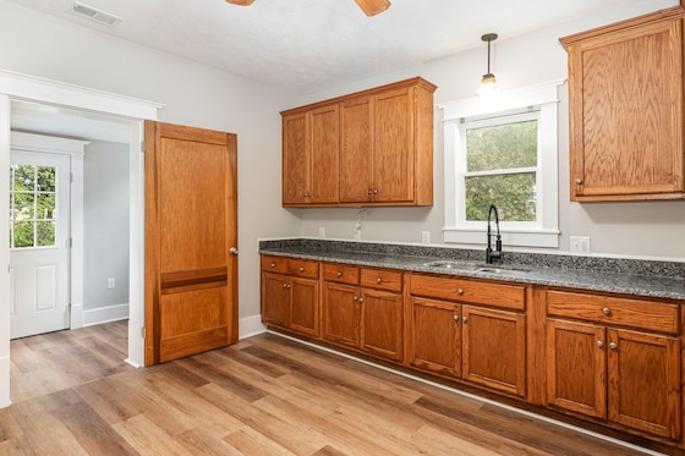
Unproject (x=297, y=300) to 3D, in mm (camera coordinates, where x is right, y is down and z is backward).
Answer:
(-441, 717, -3895)

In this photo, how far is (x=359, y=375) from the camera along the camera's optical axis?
3149 millimetres

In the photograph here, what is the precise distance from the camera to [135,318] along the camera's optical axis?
3438mm

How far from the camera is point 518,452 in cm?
210

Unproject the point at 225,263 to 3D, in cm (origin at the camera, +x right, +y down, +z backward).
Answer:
(-115, 35, -388)

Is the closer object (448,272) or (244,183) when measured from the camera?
(448,272)

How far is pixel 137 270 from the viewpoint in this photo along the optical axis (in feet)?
11.2

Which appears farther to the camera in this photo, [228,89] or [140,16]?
[228,89]

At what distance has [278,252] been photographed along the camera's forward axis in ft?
13.6

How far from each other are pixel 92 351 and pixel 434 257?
3.38 meters

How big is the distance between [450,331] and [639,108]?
1.82m

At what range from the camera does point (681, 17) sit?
2.22m

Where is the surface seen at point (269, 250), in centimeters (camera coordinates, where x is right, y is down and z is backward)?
(-81, 25, -440)

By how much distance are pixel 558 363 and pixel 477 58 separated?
2466 millimetres

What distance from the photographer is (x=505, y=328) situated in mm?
2543

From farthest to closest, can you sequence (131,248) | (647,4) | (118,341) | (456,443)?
1. (118,341)
2. (131,248)
3. (647,4)
4. (456,443)

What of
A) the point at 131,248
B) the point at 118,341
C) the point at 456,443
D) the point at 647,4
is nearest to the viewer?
the point at 456,443

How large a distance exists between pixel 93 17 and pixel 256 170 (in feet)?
6.11

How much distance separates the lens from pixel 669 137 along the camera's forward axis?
2.24 metres

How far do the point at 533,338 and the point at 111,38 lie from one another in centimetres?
384

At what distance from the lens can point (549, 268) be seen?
289 centimetres

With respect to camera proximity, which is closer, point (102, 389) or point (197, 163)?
point (102, 389)

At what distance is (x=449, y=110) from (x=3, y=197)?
11.2ft
